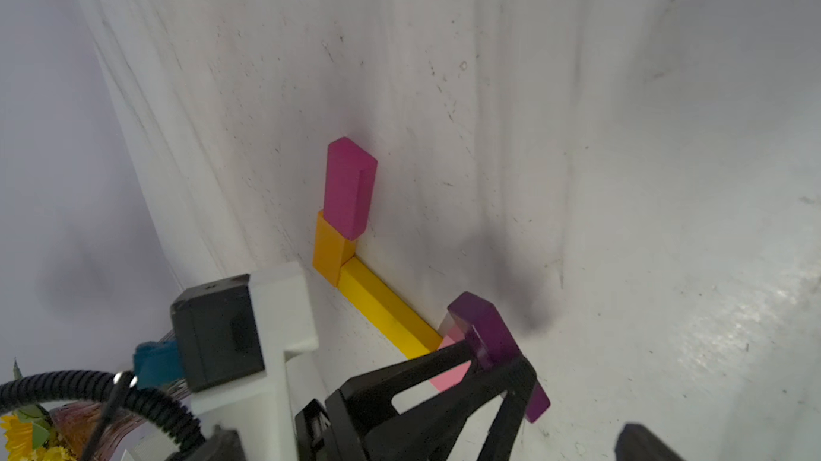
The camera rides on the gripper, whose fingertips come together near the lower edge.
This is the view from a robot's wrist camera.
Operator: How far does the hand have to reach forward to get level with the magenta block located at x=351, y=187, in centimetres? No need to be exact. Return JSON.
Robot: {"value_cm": 17}
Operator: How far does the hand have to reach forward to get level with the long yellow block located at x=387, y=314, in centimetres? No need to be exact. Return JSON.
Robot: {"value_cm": 17}
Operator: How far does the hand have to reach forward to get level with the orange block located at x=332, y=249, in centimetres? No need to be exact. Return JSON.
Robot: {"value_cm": 19}
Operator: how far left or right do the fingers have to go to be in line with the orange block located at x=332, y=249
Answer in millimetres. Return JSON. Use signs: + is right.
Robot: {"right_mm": -71}
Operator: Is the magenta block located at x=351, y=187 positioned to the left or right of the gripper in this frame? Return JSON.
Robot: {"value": "left"}
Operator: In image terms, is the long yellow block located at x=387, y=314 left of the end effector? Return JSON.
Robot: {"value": true}
